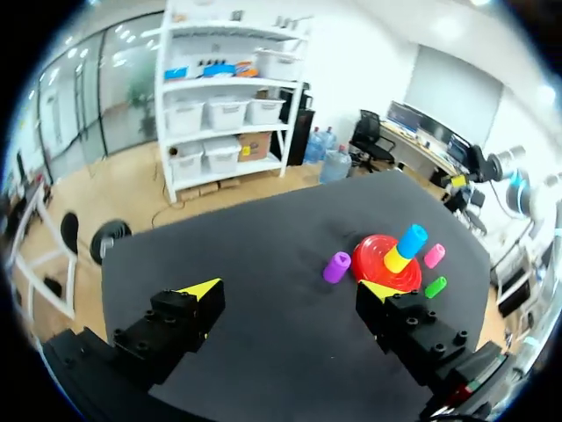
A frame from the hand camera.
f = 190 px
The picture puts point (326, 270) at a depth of 1.0 ft.
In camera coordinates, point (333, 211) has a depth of 1.5 ft.
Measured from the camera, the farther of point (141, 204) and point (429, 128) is point (429, 128).
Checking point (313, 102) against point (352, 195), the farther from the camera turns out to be point (313, 102).
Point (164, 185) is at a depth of 4.8 ft.
